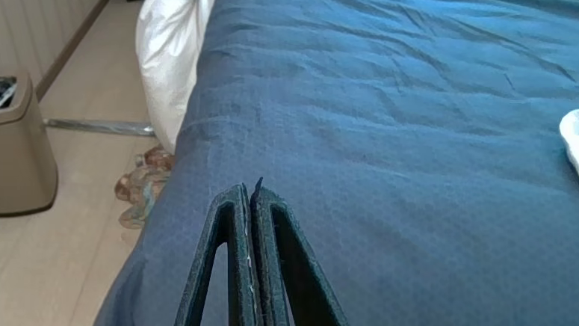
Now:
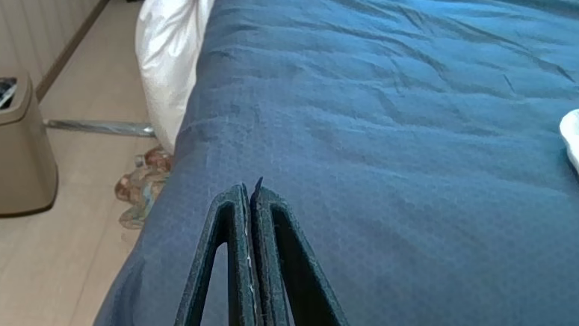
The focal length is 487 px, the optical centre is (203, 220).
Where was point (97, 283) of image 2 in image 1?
[97, 282]
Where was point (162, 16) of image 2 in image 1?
[162, 16]
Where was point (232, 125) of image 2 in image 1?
[233, 125]
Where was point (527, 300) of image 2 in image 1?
[529, 300]
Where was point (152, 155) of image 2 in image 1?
[152, 155]
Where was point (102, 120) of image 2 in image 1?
[102, 119]
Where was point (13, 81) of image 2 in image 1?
[13, 80]
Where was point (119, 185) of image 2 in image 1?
[119, 185]
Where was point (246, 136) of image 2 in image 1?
[247, 135]
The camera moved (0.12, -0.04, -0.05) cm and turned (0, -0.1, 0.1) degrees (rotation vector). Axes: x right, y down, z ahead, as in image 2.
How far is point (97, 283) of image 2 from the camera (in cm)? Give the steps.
Match in image 1: (97, 282)
Lens distortion: small
With the camera's turn undone = (97, 282) rotated by (0, 0.1, -0.1) degrees = (98, 282)
Shift in x = 98 - 97 = 1 px, too small to triangulate
Depth ≈ 94.7 cm
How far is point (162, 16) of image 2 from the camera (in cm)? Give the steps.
Match in image 1: (162, 16)
Lens distortion: small
With the camera's turn undone = (162, 16) rotated by (0, 0.1, -0.1) degrees = (162, 16)
Shift in x = 162 - 162 = 0 px, too small to triangulate
Depth ≈ 85.3 cm
